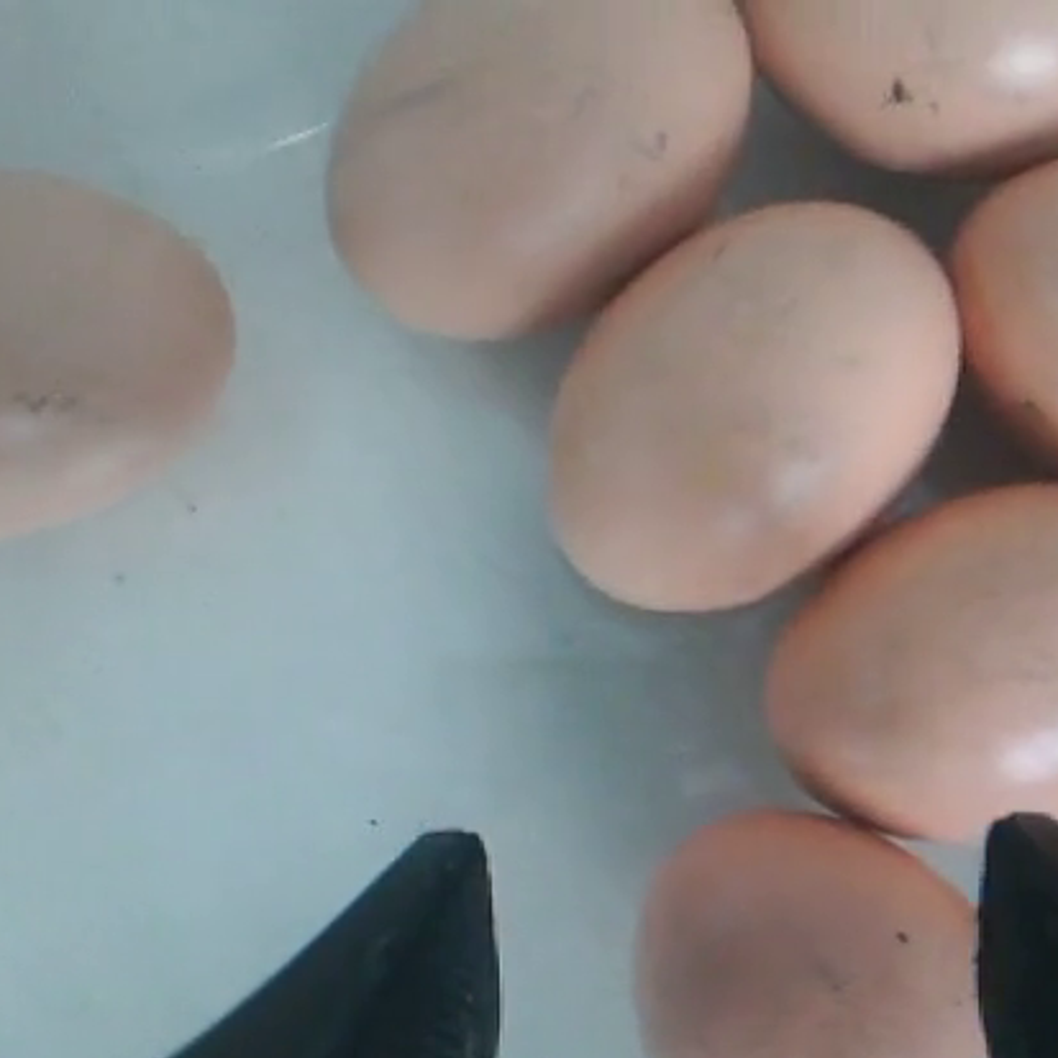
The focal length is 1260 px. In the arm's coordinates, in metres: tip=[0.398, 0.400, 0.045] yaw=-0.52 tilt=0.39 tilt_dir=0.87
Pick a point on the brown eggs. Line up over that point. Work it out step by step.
Brown eggs: at (823, 1038)
Spot straight below the gripper: (711, 863)
Offset right in the image ≈ 0.011 m
Offset up in the image ≈ -0.015 m
Image right, in the arm's axes = (cos(yaw), sin(yaw)) = (cos(-0.52), sin(-0.52)) = (0.868, -0.497)
Image up, in the arm's axes = (-sin(yaw), cos(yaw)) = (0.497, 0.868)
Move = offset right · image right + offset up · image up = 0.011 · (0.868, -0.497) + (-0.015) · (0.497, 0.868) = (0.002, -0.018) m
Target = tip + move = (0.398, 0.400) + (0.002, -0.018) = (0.400, 0.382) m
Distance to move = √(0.002² + (-0.018)²) = 0.018 m
Lined up before the move (within 0.02 m)? 0.018 < 0.02, so yes
